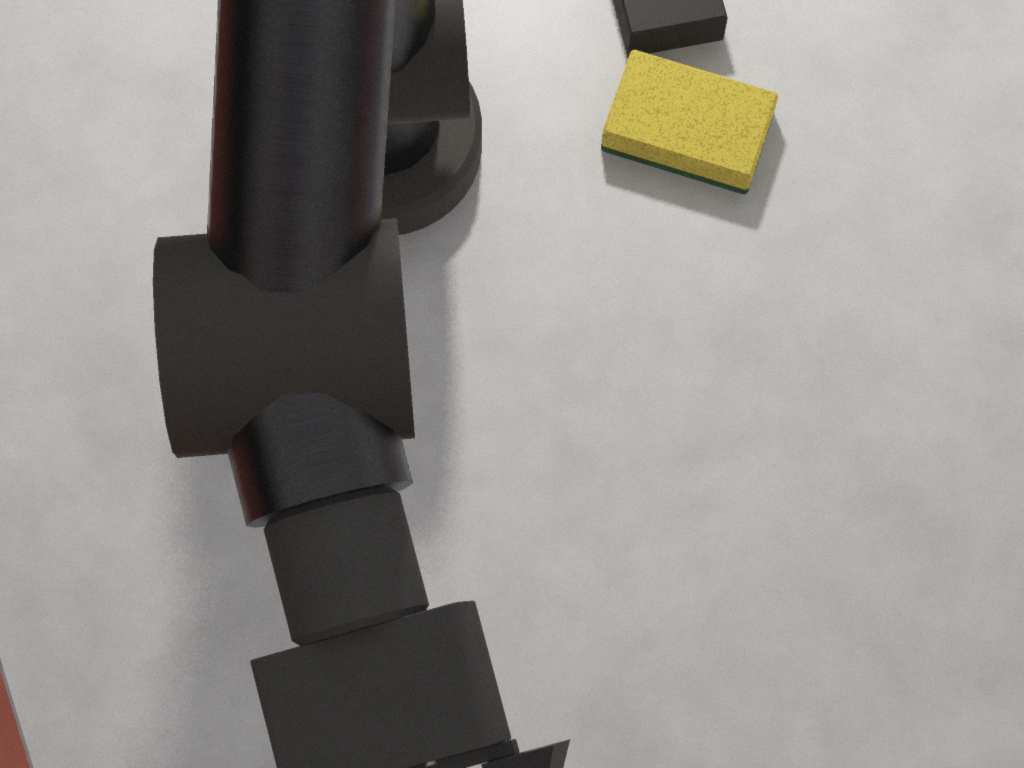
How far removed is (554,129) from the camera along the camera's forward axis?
4.570 ft

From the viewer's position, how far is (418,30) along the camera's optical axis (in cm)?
120.0

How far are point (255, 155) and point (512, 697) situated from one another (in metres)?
0.462

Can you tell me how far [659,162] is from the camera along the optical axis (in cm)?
137.6

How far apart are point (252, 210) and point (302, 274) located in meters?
0.031

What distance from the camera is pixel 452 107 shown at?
124.9cm

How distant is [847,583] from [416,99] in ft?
1.166

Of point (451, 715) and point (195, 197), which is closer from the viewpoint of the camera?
point (451, 715)

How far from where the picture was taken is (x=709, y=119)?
53.91 inches

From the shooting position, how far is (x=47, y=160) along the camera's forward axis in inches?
54.39

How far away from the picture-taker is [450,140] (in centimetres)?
135.1

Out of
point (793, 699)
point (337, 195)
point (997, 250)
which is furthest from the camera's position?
point (997, 250)

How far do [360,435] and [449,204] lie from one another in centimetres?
45.5

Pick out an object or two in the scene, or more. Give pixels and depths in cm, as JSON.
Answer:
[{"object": "sponge", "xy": [689, 122], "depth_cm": 136.9}]

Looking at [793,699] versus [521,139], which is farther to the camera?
[521,139]

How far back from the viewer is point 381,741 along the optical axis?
918 millimetres

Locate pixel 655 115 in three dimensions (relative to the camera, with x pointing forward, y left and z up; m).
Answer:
(1.370, -0.083, 0.156)

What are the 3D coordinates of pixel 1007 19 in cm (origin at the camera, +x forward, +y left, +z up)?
(142.3, -29.9, 22.0)
